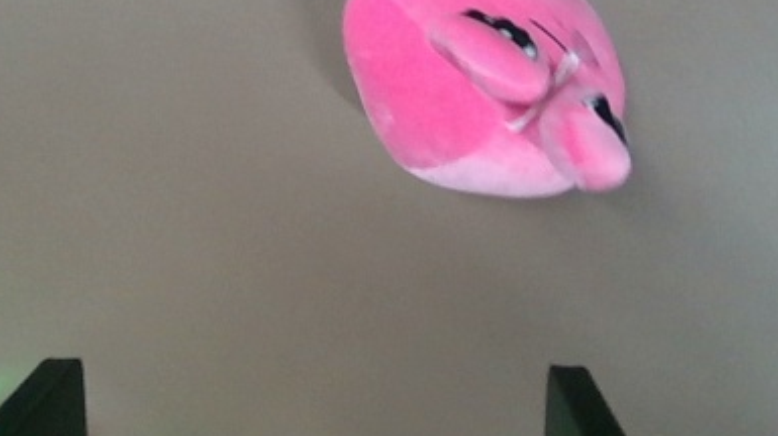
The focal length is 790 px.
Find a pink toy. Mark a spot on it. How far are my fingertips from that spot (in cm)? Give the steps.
Where the fingertips would meet: pixel (316, 413), depth ~ 16.4 cm
Pink toy: pixel (483, 59), depth ~ 36.2 cm
Forward = object depth - fingertip depth = 36.2 - 16.4 = 19.8 cm
Right of the fingertips ~ 6.5 cm
Down from the fingertips ~ -8.9 cm
Distance = sqrt(forward**2 + right**2 + down**2) = sqrt(19.8**2 + 6.5**2 + (-8.9)**2) = 22.7 cm
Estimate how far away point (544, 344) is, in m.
0.600
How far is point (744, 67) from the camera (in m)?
0.534
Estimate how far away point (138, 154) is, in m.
0.602
